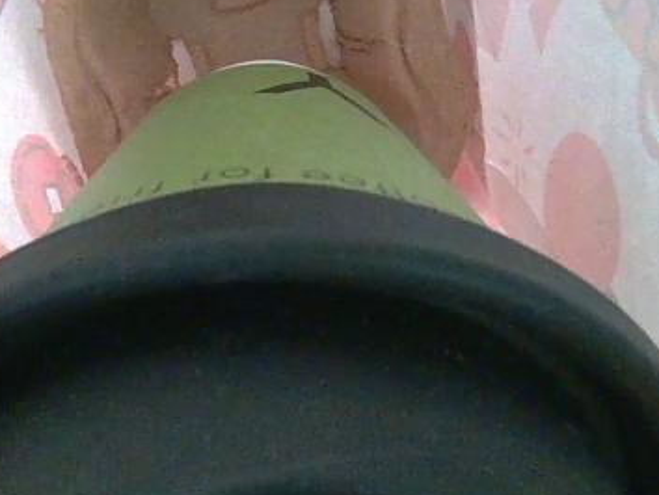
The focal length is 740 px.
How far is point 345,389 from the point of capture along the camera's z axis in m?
0.055

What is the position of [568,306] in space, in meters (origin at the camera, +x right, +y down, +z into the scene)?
(0.019, 0.005, 0.060)

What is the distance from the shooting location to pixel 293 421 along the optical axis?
0.052m

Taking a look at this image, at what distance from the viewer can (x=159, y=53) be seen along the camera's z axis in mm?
181

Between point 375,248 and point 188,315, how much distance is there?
1.6 centimetres

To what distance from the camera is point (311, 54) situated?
0.187m

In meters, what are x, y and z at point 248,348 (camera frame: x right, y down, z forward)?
(-0.006, 0.008, 0.057)

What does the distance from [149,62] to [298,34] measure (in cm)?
3.8

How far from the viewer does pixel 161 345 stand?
0.058 m

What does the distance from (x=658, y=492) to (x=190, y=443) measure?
4.9cm

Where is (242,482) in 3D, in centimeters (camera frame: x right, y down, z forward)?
(-0.6, 1.6, 4.8)

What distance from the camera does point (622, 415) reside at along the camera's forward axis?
6.8 centimetres

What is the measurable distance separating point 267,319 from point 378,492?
17 mm

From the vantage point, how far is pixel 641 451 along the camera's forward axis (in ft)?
0.232

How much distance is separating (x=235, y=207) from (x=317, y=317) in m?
0.011

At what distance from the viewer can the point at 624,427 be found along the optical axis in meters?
0.069

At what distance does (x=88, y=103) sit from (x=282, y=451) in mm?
151

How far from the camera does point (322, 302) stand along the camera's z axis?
0.199 feet
